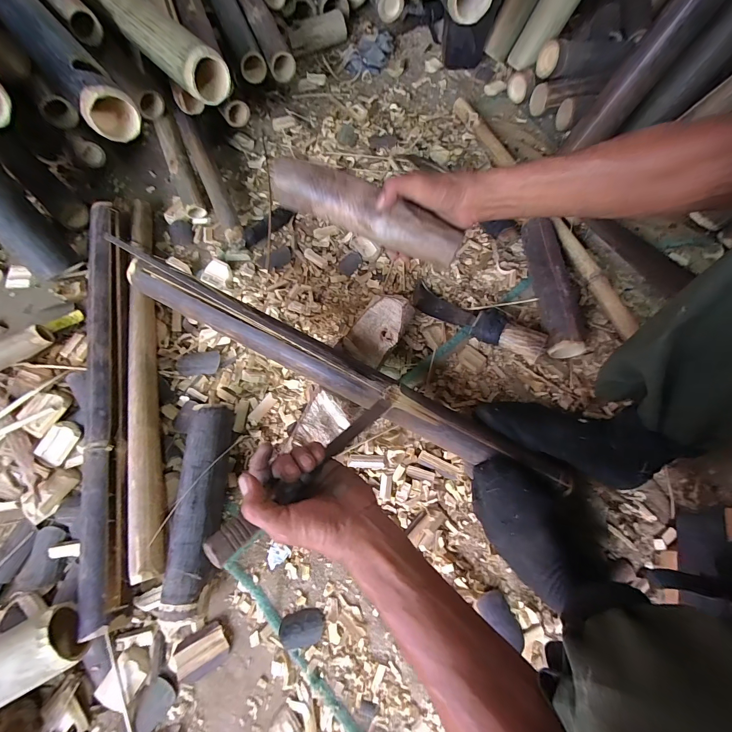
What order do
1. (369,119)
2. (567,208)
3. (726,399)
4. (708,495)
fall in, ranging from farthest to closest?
(369,119) → (708,495) → (567,208) → (726,399)

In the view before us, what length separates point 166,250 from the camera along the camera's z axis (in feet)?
2.08

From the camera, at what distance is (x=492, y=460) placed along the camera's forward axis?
17.39 inches

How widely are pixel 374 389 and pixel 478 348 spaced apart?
0.22 metres

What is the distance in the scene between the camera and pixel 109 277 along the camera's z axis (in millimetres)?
540

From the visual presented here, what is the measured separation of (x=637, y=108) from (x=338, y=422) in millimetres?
755

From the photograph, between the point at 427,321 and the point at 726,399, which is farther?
the point at 427,321

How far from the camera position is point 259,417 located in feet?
1.74

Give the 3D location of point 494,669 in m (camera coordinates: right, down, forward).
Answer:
(0.094, 0.223, 0.247)

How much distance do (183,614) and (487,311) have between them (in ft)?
1.98

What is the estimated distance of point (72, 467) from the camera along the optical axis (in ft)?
1.63

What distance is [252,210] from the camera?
671mm

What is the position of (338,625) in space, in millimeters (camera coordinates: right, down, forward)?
(-36, 336, 434)

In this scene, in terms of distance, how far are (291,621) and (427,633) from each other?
252 mm

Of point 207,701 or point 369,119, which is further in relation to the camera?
point 369,119

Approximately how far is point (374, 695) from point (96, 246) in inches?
29.74

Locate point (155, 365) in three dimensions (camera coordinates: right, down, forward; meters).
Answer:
(-0.330, -0.001, 0.528)

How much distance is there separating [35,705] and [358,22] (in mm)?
1419

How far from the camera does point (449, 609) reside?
271mm

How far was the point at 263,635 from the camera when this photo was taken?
1.413 ft

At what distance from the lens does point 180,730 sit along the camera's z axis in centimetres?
39.9

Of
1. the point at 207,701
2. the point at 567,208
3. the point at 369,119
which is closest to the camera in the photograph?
the point at 567,208

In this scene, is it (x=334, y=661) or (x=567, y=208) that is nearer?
(x=567, y=208)
